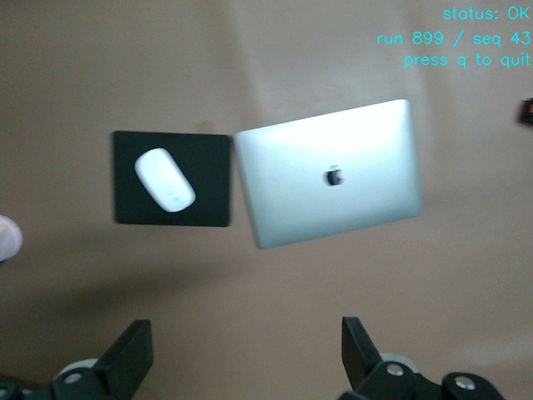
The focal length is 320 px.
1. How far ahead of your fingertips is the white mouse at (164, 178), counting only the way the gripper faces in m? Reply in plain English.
Measured along the approach axis, the fingertips are short of the white mouse at (164, 178) by 0.380 m.
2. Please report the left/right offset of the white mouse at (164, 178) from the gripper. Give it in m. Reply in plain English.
Centering the tool tip on the white mouse at (164, 178) calls for a sideways translation of 0.165 m to the left.
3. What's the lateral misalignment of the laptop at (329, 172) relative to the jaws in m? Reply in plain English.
Measured left/right from the fingertips, the laptop at (329, 172) sits 0.115 m to the right.
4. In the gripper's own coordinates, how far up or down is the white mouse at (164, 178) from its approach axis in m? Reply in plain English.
The up/down offset of the white mouse at (164, 178) from the tool axis, in the end effector's frame, is 0.071 m up.
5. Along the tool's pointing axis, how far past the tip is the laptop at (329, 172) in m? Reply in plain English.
The approach-axis offset between the TCP and the laptop at (329, 172) is 0.411 m.
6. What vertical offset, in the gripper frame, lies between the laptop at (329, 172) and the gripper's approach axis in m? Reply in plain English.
In the tool frame, the laptop at (329, 172)'s up/down displacement from the approach line is 0.080 m up.
